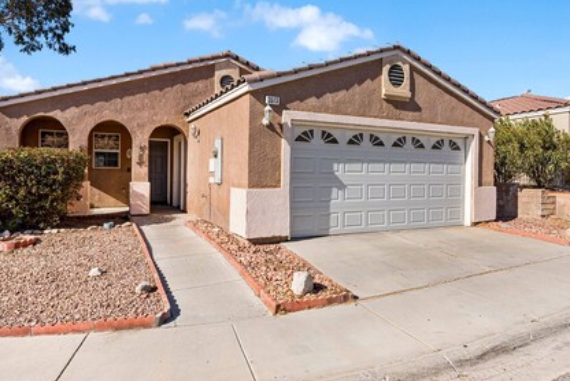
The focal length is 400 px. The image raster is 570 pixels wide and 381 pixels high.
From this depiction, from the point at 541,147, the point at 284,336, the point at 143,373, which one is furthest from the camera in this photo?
the point at 541,147

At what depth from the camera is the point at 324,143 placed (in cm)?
879

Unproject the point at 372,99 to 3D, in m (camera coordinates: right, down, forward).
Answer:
(1.99, -2.13, 9.22)

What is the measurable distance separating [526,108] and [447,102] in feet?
40.2

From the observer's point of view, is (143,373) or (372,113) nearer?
(143,373)

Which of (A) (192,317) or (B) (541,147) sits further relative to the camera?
(B) (541,147)

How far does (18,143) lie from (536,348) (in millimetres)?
12332

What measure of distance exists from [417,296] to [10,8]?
12215 millimetres

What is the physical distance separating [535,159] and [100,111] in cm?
1426

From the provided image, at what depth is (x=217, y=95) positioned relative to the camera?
9355 mm

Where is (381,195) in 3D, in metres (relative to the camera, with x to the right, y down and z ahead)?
(2.26, 0.08, 9.64)

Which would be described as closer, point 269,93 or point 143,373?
point 143,373

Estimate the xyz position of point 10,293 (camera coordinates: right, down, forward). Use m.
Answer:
(-3.65, 1.36, 5.17)

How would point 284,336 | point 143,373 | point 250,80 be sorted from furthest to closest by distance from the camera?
point 250,80 > point 284,336 > point 143,373

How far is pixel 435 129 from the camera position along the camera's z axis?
33.7ft

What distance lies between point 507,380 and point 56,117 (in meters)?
11.5

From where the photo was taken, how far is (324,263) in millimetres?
7026

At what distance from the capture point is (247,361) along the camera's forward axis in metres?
3.99

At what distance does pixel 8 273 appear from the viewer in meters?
5.88

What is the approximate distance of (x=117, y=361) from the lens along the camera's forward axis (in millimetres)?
3902

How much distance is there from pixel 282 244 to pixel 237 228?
99 centimetres

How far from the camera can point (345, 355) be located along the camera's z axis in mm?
4165

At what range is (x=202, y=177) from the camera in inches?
420
